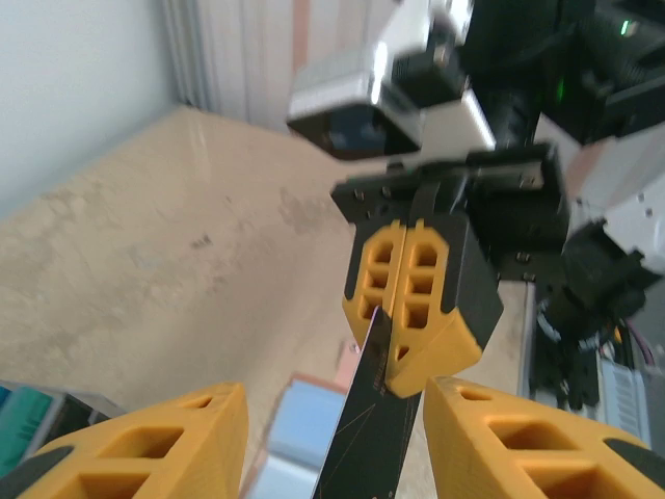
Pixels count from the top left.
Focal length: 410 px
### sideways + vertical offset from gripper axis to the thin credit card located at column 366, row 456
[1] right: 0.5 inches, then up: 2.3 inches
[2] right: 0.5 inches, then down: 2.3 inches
2

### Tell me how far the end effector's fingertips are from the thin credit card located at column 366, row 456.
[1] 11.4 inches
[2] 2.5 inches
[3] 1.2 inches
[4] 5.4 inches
2

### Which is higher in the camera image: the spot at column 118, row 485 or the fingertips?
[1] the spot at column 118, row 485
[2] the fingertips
2

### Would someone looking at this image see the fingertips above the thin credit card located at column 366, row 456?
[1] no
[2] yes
2

